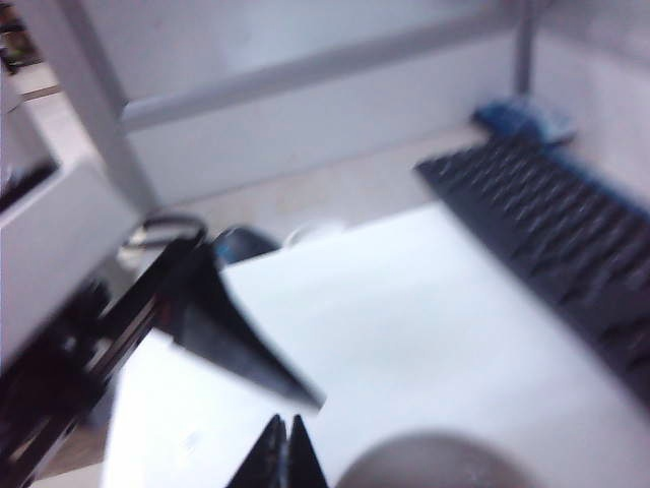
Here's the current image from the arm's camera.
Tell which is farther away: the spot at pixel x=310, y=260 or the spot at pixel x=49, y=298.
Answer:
the spot at pixel x=310, y=260
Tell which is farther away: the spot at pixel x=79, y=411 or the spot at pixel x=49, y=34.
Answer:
the spot at pixel x=49, y=34
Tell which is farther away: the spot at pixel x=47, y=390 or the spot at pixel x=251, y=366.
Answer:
the spot at pixel x=251, y=366
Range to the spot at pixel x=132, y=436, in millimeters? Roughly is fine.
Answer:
340 mm
